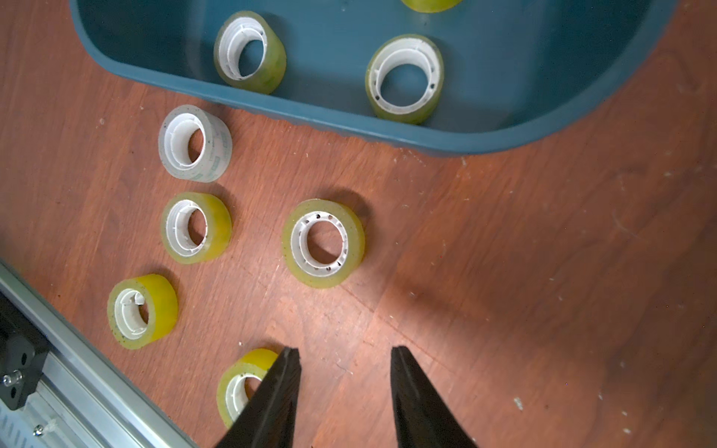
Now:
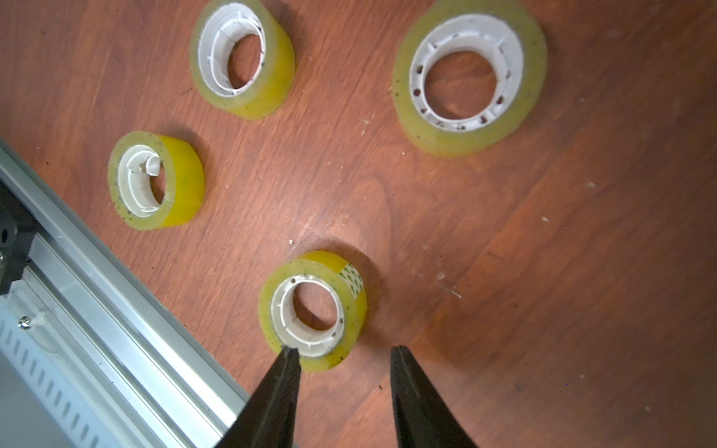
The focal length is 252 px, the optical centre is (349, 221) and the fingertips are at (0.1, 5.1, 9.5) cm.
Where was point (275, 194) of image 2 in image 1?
[226, 310]
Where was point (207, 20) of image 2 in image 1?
[171, 209]
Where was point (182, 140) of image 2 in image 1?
[160, 276]
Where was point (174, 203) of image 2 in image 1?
[156, 326]
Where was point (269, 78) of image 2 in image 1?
[213, 241]
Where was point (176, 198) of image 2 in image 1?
[157, 322]
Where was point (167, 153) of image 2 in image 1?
[148, 293]
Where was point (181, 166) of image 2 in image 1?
[159, 299]
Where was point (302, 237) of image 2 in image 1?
[247, 339]
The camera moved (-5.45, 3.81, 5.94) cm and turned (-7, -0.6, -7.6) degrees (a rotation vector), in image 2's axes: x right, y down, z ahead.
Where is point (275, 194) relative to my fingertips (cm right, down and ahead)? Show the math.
Match in image 1: (226, 310)
Lens distortion: small, but non-square pixels can throw off triangulation
Estimated depth ~ 12.8 cm
Right of the camera = (x - centre x) * depth / focal length = (275 - 349) * 12.8 / 252 = -3.8 cm
Down from the camera = (y - centre y) * depth / focal length = (194 - 221) * 12.8 / 252 = -1.4 cm
Offset = (right, down, depth) - fingertips = (-3.8, -1.4, 12.8) - (0.1, 5.1, 9.5) = (-3.9, -6.5, 3.3) cm
Between the fingers? no
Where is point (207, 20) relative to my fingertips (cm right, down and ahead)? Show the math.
Match in image 1: (171, 209)
Lens distortion: small, but non-square pixels can throw off triangulation
Estimated depth ~ 11.1 cm
Right of the camera ~ -6.3 cm
Down from the camera ~ -8.3 cm
Offset = (right, down, depth) - fingertips = (-6.3, -8.3, 11.1) - (0.1, 5.1, 9.5) = (-6.4, -13.4, 1.6) cm
Between the fingers? no
